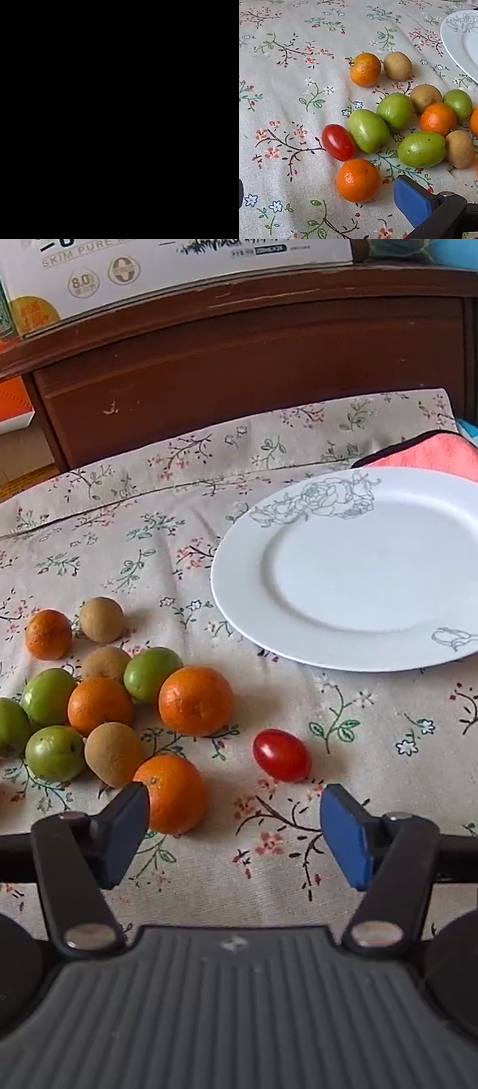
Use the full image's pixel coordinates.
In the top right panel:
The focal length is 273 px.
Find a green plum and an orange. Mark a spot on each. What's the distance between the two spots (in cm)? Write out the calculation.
Green plum: pixel (368, 130), depth ≈ 19.3 cm
Orange: pixel (359, 180), depth ≈ 16.6 cm
Offset across the image ≈ 3.1 cm
Depth offset = 19.3 − 16.6 = 2.7 cm
Total distance = √(offset across the image² + depth offset²) = √(3.1² + 2.7²) = 4.1 cm
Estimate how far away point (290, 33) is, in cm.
30.3
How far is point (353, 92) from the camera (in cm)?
24.7
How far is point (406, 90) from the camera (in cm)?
25.1
